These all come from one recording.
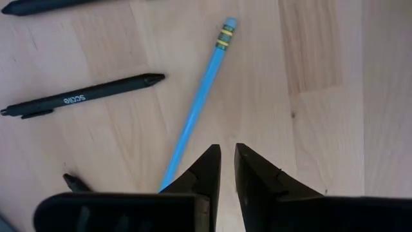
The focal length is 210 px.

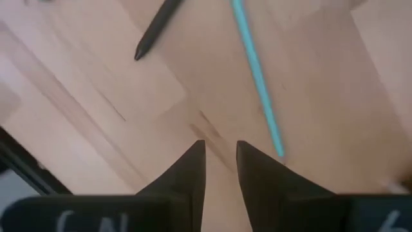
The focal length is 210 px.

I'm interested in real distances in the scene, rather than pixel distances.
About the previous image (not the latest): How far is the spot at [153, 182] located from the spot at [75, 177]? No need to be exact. 7 centimeters.
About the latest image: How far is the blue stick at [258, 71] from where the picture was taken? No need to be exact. 17 centimeters.
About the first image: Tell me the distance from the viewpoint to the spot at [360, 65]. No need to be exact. 13 centimeters.
